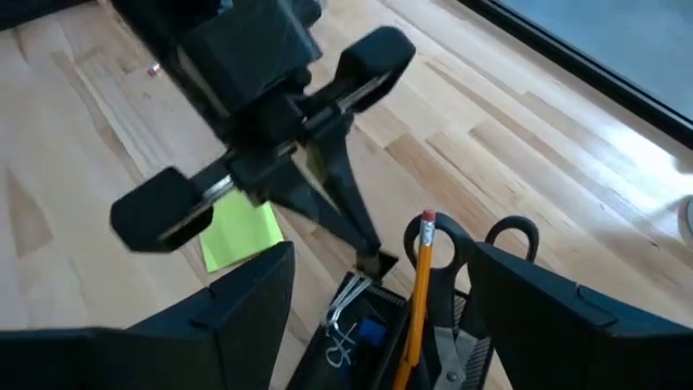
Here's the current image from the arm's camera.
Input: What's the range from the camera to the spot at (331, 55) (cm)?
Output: 46.9 centimetres
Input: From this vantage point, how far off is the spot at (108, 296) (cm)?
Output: 30.7 centimetres
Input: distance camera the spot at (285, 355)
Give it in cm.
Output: 28.7 centimetres
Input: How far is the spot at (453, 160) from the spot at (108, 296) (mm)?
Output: 359 millimetres
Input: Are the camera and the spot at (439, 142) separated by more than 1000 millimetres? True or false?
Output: False
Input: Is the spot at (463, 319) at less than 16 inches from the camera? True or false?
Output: True
